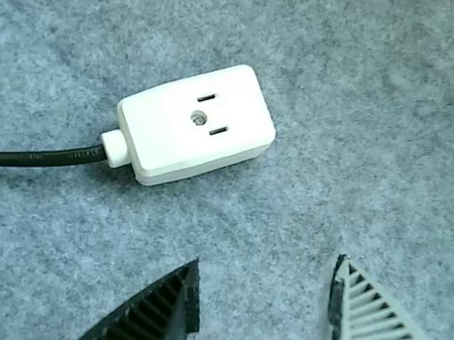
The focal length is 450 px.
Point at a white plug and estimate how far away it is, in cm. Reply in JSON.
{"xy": [188, 127], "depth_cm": 15.0}
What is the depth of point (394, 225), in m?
0.180
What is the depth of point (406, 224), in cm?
18.1
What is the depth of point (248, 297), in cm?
16.2
